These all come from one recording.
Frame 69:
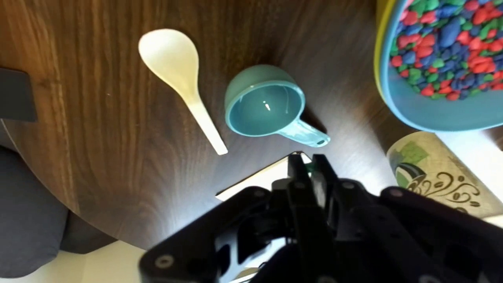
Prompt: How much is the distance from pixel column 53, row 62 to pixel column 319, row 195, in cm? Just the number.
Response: 19.8

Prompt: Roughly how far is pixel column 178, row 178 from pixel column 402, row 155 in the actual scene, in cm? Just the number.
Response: 25.3

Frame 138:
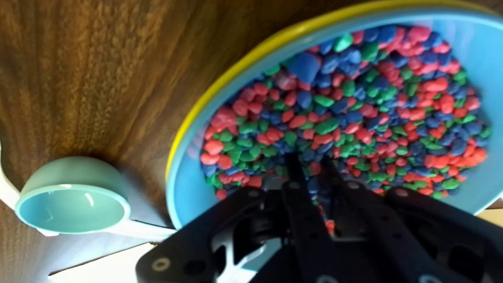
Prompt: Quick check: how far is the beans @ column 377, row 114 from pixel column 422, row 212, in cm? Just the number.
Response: 5.4

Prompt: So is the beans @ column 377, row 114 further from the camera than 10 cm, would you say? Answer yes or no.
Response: Yes.

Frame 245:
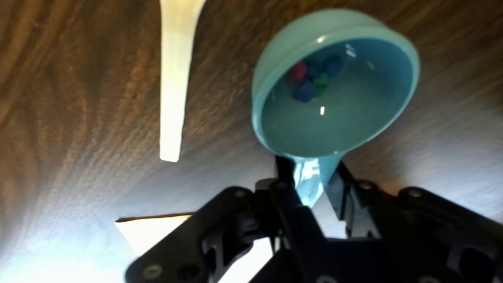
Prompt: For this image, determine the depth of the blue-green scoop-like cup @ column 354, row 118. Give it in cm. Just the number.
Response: 12.2

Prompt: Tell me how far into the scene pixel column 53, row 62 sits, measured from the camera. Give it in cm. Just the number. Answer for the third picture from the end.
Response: 20.0

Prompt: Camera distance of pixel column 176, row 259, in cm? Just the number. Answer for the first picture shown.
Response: 8.5

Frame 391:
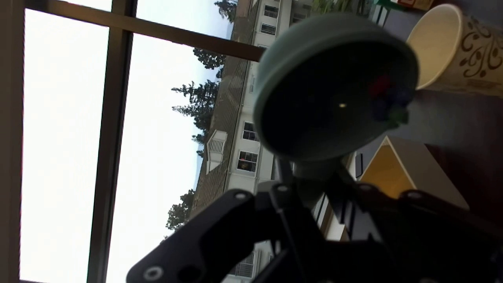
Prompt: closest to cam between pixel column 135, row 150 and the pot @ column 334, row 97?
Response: pot @ column 334, row 97

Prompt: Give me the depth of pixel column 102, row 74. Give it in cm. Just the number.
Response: 88.5

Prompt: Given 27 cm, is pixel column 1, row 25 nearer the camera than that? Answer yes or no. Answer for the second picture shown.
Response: Yes.

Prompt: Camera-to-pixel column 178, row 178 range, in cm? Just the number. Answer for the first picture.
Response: 32.5

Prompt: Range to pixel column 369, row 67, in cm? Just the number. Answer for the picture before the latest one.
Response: 10.8

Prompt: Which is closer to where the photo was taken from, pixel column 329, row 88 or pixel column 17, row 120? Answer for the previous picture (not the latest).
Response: pixel column 329, row 88

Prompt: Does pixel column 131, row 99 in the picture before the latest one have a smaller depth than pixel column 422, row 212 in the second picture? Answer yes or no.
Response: No.

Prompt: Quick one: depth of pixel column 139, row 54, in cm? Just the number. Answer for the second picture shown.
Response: 15.3

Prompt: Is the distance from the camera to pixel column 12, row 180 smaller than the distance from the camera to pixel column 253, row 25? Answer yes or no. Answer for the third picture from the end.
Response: No.

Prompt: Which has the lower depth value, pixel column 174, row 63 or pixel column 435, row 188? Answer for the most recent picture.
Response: pixel column 435, row 188

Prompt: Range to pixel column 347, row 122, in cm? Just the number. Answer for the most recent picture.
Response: 12.6

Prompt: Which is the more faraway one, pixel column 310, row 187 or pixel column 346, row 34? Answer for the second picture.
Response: pixel column 310, row 187

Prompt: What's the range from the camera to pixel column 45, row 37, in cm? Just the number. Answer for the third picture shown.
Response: 12.5

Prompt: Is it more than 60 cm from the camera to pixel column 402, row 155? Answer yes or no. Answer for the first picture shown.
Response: No.

